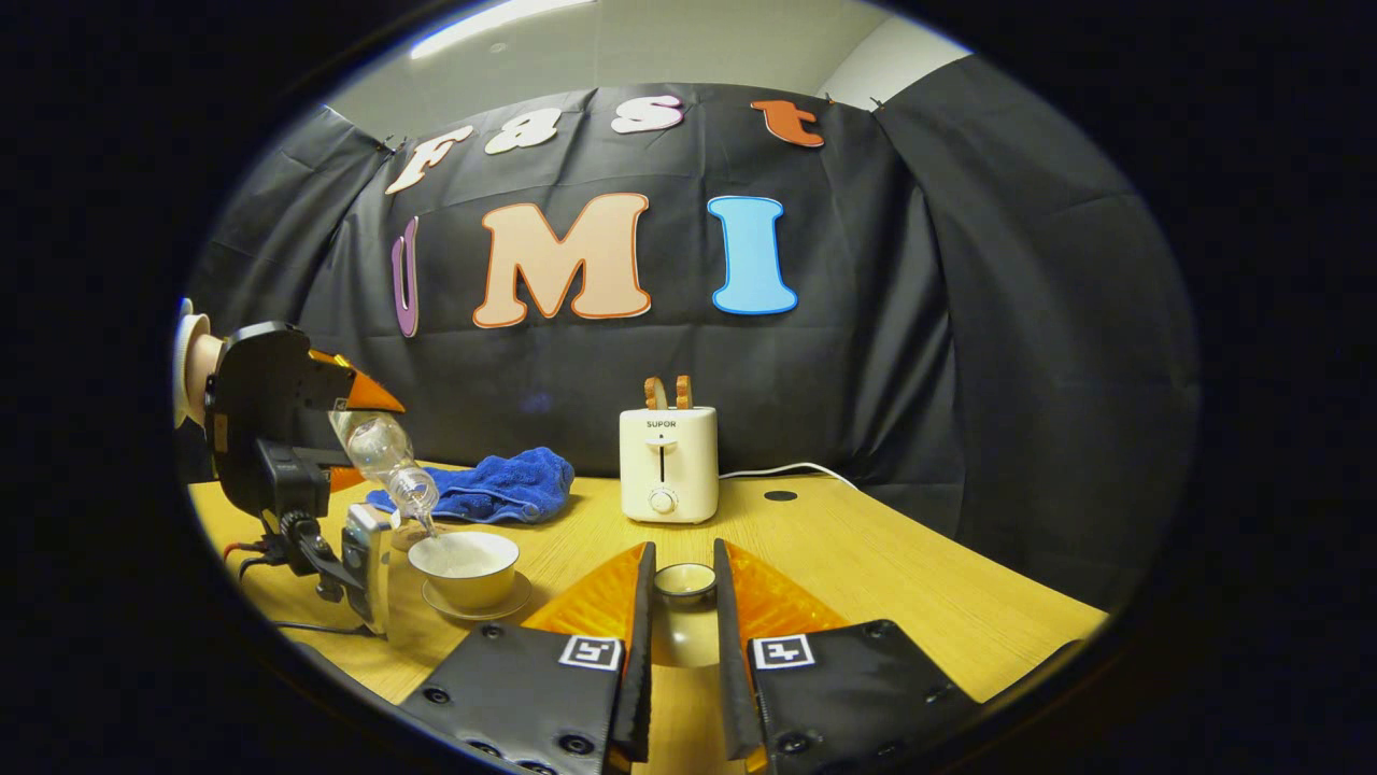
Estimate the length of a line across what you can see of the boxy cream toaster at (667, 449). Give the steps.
True size ≈ 13.0 cm
Edge pixels: (620, 449), (717, 449)
Size in the image = 717 - 620 = 97 px
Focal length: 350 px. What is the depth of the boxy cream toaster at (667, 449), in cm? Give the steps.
Distance = focal length · true size / size in the image = 350 · 13.0 / 97 = 46.9 cm
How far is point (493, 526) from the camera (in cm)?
37.6
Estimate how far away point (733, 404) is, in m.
0.680
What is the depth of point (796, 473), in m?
0.696
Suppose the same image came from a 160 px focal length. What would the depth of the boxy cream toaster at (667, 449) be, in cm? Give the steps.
Distance = focal length · true size / size in the image = 160 · 13.0 / 97 = 21.4 cm
